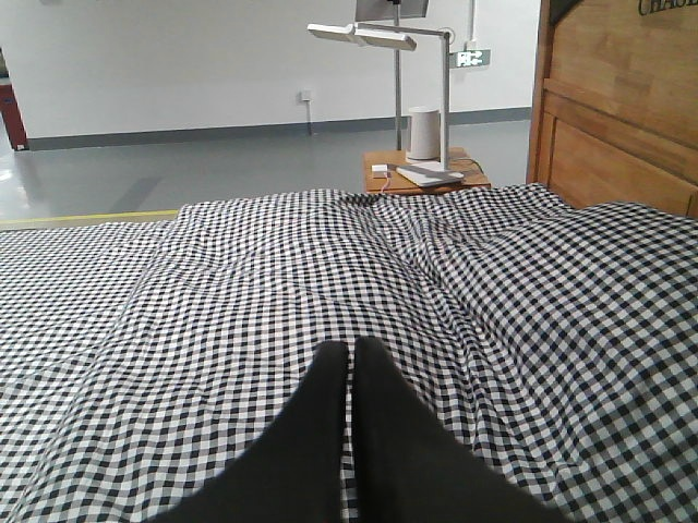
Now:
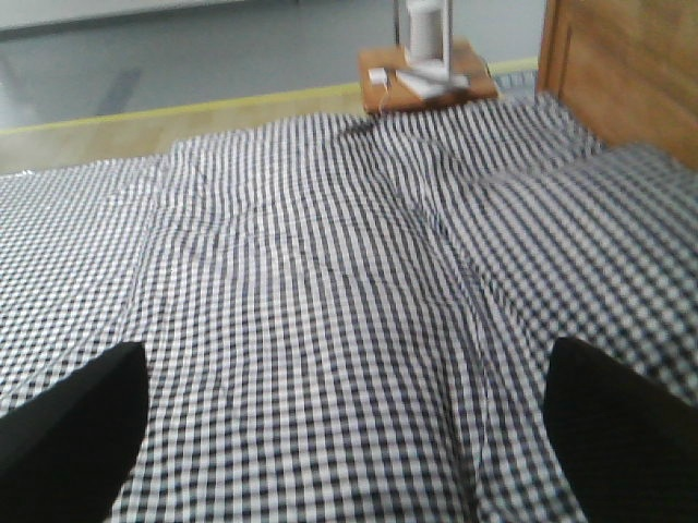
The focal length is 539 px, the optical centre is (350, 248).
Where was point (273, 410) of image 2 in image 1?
[249, 406]
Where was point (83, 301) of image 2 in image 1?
[69, 328]
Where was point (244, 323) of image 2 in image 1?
[230, 336]
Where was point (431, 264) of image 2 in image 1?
[423, 303]
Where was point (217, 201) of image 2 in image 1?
[217, 249]
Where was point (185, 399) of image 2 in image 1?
[159, 397]
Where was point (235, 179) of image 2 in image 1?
[237, 233]
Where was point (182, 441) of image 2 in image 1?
[149, 431]
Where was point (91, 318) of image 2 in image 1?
[73, 343]
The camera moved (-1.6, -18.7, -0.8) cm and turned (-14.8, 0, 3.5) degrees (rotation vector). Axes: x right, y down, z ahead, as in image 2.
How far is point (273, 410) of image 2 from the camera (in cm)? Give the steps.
In image 1: (249, 406)
Lens distortion: small
Without the rotation = (249, 406) rotated by (14.8, 0, -3.5) degrees = (258, 268)
Disparity in y = 268 - 410 = -142 px
Pixels from centre = 268 - 248 = 20 px
Depth = (focal length * move down - pixels from centre * move ahead) / disparity = (539 * (-18.7) - 20 * (-0.8)) / (-142) = (-10079.3 - (-16)) / (-142) = -10063.3 / (-142) = 70.9 cm
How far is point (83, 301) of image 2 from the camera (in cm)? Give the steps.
In image 1: (69, 328)
Lens distortion: small
Without the rotation = (69, 328) rotated by (14.8, 0, -3.5) degrees = (73, 205)
Disparity in y = 205 - 301 = -96 px
Pixels from centre = 205 - 248 = -43 px
Depth = (focal length * move down - pixels from centre * move ahead) / disparity = (539 * (-18.7) - (-43) * (-0.8)) / (-96) = (-10079.3 - 34.4) / (-96) = -10113.7 / (-96) = 105.4 cm
